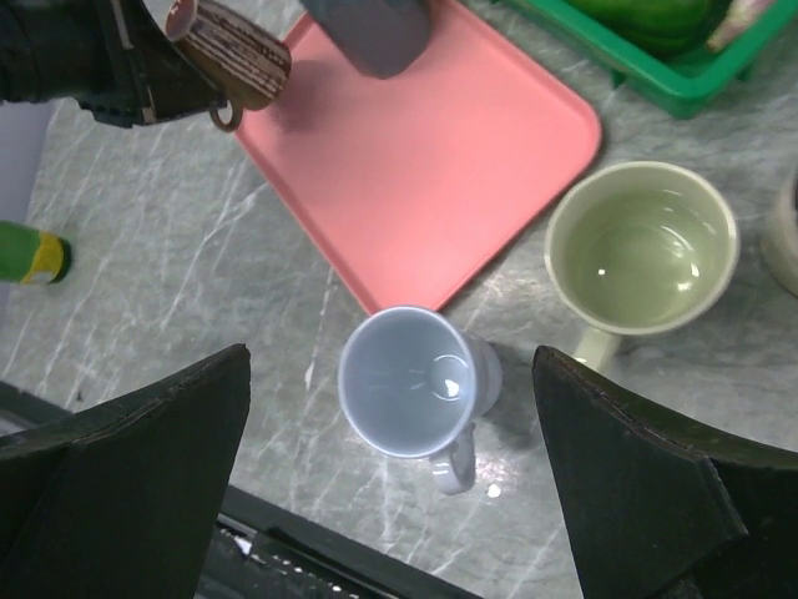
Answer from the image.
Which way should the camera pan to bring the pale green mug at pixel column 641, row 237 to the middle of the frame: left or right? right
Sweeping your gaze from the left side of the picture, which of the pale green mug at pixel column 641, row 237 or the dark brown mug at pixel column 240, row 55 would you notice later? the pale green mug
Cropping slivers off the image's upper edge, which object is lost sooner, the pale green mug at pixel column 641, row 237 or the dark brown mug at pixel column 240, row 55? the dark brown mug
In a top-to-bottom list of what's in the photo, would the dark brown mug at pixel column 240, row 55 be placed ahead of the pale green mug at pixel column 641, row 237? yes
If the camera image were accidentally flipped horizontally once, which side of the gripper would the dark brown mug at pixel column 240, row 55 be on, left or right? right
